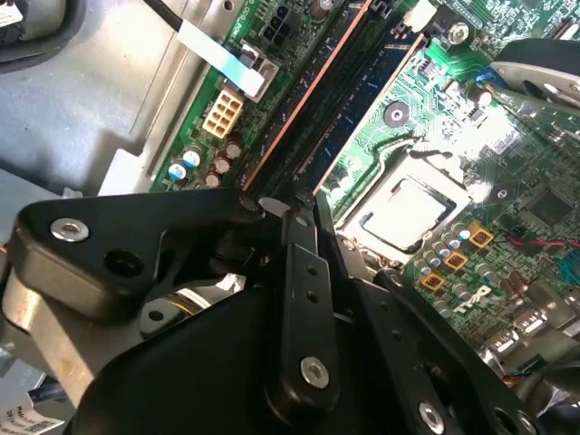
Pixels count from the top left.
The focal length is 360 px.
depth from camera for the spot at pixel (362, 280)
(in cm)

10 centimeters.

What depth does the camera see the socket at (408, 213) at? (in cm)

19 centimeters.

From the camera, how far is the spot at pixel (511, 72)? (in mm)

125 millimeters.

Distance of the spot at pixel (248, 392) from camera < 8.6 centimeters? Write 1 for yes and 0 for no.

1

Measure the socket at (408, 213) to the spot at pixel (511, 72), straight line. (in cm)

8 centimeters.

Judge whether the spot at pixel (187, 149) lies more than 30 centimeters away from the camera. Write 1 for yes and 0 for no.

0

